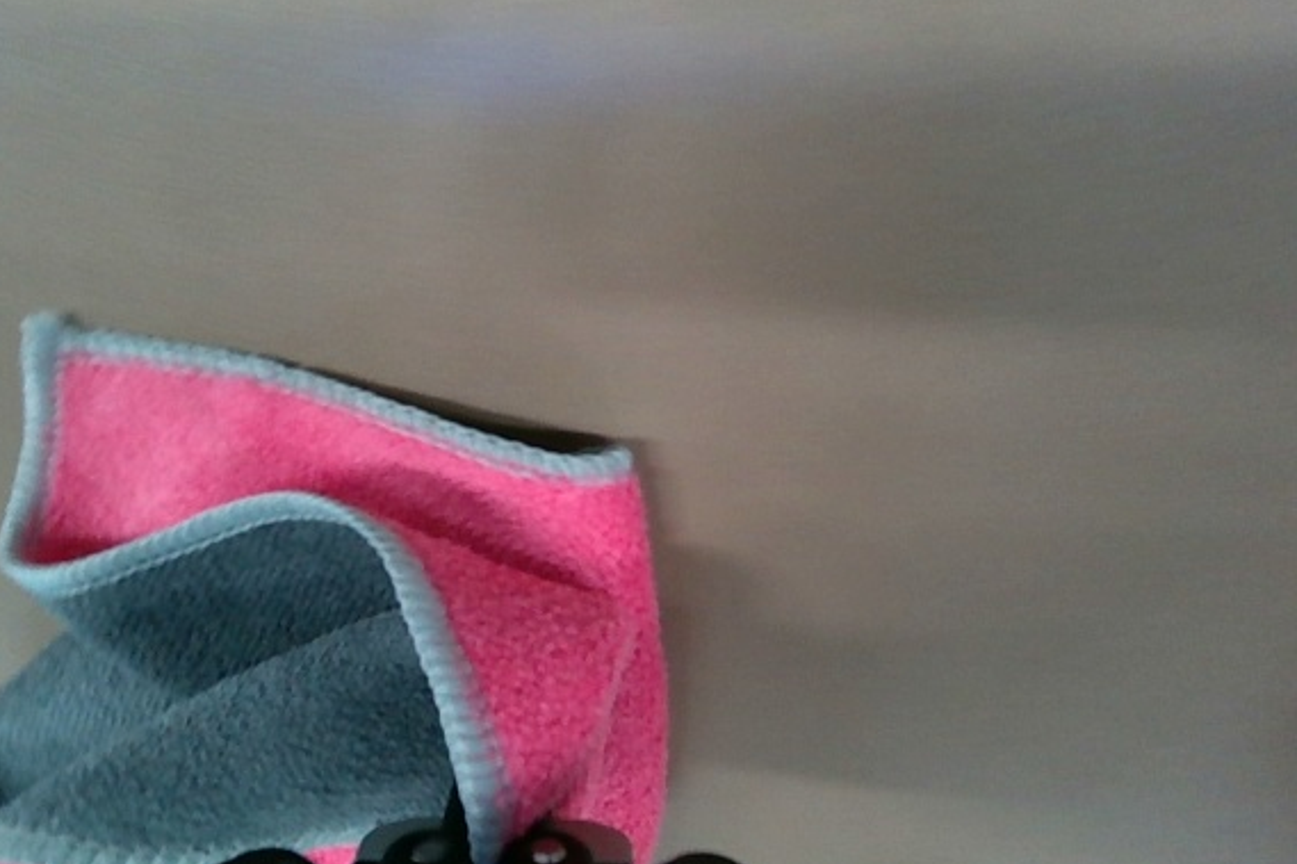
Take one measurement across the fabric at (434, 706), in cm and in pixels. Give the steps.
Real size ≈ 12.9 cm
Edges: (65, 632), (664, 753)
Size in the image = sqrt((664 - 65)^2 + (753 - 632)^2) = 611 px
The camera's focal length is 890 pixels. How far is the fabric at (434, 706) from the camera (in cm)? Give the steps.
Distance from the camera = focal length * real size / size in the image = 890 * 12.9 / 611 = 18.8 cm
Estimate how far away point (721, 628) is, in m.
0.170
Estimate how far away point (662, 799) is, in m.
0.181
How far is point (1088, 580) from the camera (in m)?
0.151
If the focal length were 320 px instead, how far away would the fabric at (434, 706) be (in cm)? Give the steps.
Distance from the camera = focal length * real size / size in the image = 320 * 12.9 / 611 = 6.8 cm
